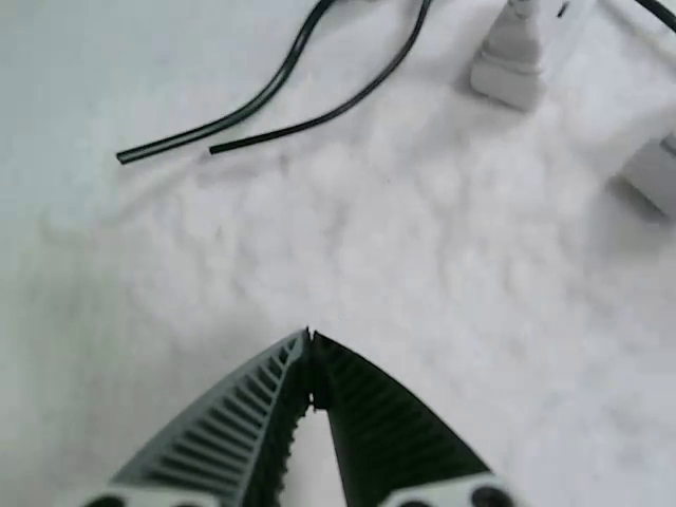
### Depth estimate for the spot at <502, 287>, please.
approximately 16 centimetres

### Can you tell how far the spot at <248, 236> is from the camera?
approximately 17 centimetres

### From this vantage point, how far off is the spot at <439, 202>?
approximately 17 centimetres

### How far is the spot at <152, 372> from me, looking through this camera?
approximately 16 centimetres

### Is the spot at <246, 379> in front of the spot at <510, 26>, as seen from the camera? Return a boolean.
true

